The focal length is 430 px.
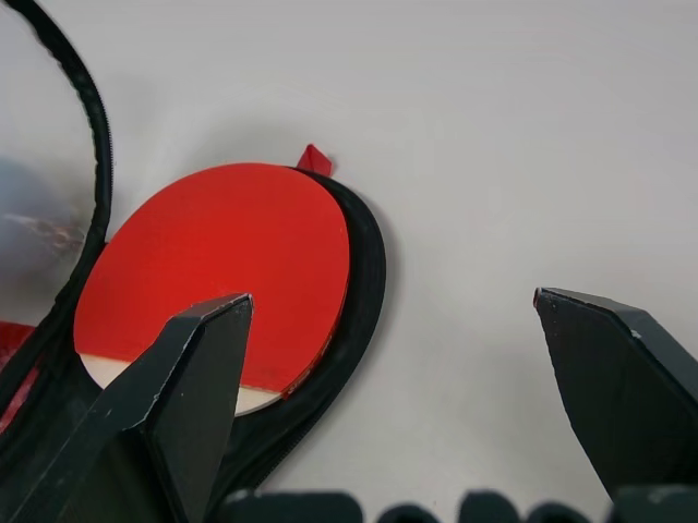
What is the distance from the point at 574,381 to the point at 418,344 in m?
0.128

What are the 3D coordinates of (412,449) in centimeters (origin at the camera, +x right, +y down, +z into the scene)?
(3.0, 8.2, 18.7)

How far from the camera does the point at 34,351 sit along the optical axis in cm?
22.5

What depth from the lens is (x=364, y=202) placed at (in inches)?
10.63

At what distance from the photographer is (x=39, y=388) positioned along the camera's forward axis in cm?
21.8

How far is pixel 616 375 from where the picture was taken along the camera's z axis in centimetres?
7.3

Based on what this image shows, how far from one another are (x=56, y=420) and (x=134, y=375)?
0.635ft

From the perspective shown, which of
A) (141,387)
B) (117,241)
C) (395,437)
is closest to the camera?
(141,387)

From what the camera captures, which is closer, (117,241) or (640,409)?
(640,409)

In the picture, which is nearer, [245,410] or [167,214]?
[245,410]

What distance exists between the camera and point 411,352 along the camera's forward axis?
21.1cm

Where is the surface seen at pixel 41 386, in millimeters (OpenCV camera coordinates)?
(-155, 64, 219)

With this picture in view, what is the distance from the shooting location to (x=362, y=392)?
0.206 m

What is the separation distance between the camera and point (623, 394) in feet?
0.233

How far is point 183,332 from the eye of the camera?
7.3 cm

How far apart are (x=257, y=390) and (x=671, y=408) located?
16.6cm

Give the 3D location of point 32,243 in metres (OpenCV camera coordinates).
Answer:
(-0.184, -0.010, 0.251)

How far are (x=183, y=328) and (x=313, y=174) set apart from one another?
207 mm

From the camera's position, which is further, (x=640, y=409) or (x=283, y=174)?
(x=283, y=174)

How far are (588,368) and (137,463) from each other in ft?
0.257

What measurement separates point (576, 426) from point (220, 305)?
7.5cm

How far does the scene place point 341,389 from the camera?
208mm

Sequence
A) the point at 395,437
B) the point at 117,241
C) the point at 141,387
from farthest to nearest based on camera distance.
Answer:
the point at 117,241 → the point at 395,437 → the point at 141,387
